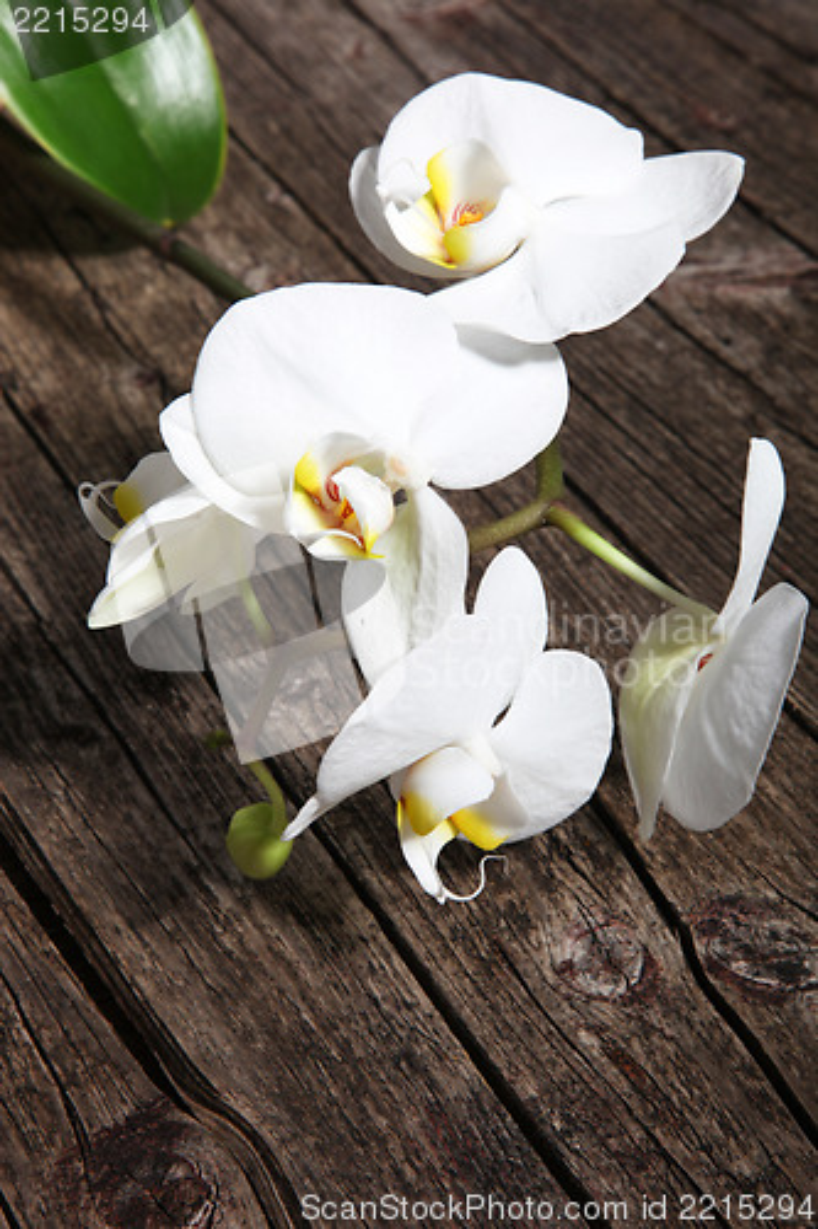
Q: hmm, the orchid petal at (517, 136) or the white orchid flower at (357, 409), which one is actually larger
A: the white orchid flower
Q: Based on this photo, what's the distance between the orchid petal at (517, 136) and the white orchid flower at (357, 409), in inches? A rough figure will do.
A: around 4 inches
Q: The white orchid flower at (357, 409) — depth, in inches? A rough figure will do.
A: around 20 inches
